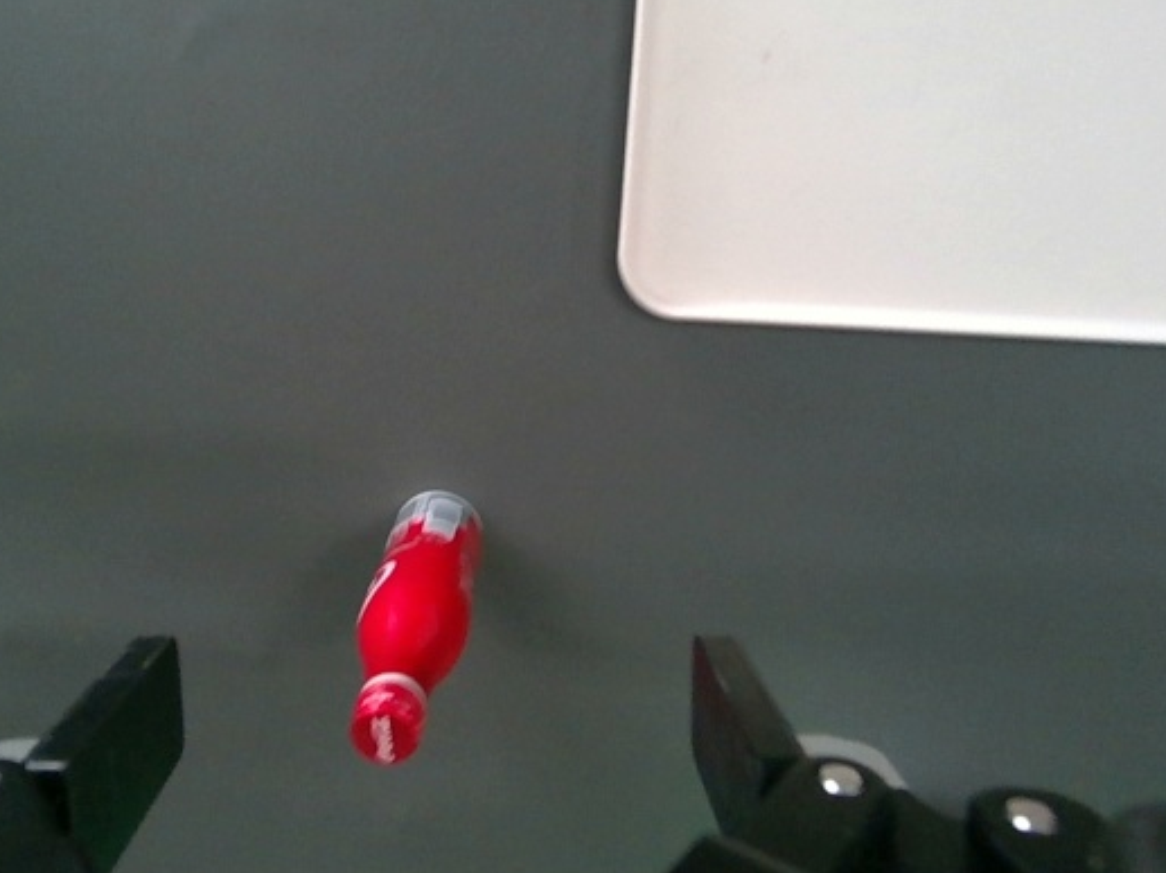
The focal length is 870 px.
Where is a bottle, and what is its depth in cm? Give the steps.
Location: (413, 621)
Edges: (361, 607), (464, 648)
Span in pixels = √((464 - 361)² + (648 - 607)²) = 111 px
True span ≈ 5.1 cm
Distance from the camera = focal length · true span / span in pixels = 870 · 5.1 / 111 = 40.0 cm
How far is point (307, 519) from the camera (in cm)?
51.3
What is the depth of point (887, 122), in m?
0.450
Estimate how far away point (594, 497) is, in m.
0.503
